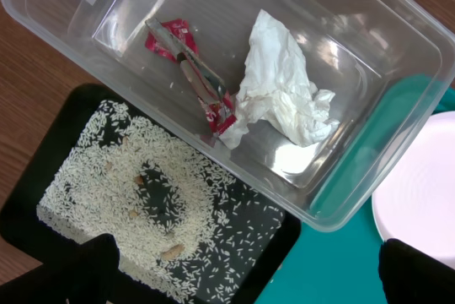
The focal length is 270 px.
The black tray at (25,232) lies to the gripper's left.
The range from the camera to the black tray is 297 mm.
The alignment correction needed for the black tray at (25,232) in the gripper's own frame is 246 mm left and 137 mm down.
